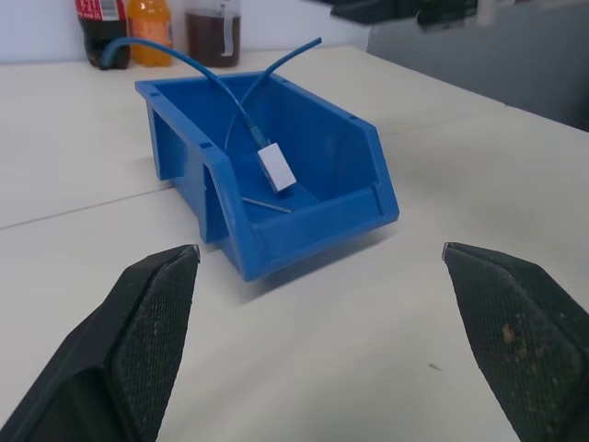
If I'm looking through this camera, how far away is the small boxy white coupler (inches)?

10.9 inches.

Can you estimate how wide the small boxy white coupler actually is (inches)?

0.7 inches.

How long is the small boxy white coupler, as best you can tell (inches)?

1.4 inches.

